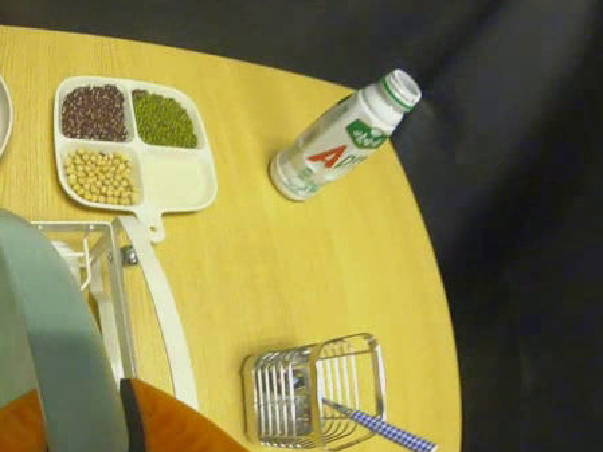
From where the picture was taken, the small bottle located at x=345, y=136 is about 42.6 cm away.
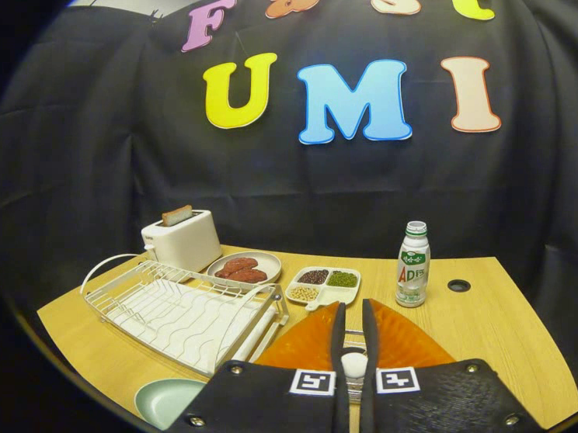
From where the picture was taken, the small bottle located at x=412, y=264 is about 41.5 cm away.
